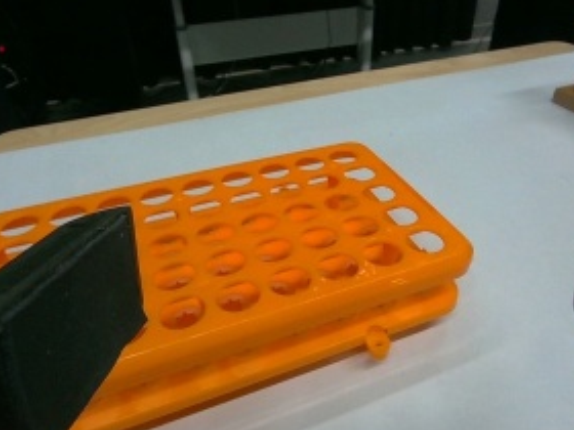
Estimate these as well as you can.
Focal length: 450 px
Q1. whether the orange rack at (220, 259) is farther from the viewer than the spot at pixel (357, 148)
A: No B: Yes
A1. A

Q2. Who's farther from the camera here, the spot at pixel (417, 127) or the spot at pixel (367, 279)?
A: the spot at pixel (417, 127) B: the spot at pixel (367, 279)
A2. A

Q3. At what distance from the camera does the spot at pixel (406, 166) appear?
A: 605 mm B: 1756 mm C: 1030 mm D: 355 mm
A3. D

Q4. how far is the spot at pixel (417, 302) from the orange rack at (220, 259) in real life
A: 785 mm B: 388 mm C: 192 mm D: 95 mm
A4. D

Q5. Compute the depth of the spot at pixel (322, 422) in camera coordinates.
A: 92 mm B: 64 mm C: 132 mm D: 189 mm
A5. D

